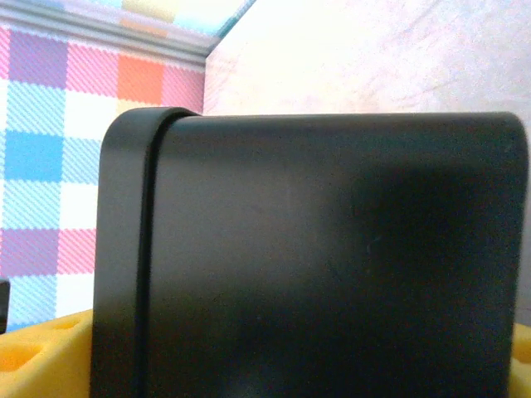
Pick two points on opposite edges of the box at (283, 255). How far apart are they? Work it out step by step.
True size: about 7.9 cm
Opposite edges: (96, 252), (518, 259)
Size in pixels = sqrt((518 - 96)^2 + (259 - 252)^2) = 422 px
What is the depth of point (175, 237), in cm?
6.8
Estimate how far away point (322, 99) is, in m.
0.308
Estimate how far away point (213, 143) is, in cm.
6.4
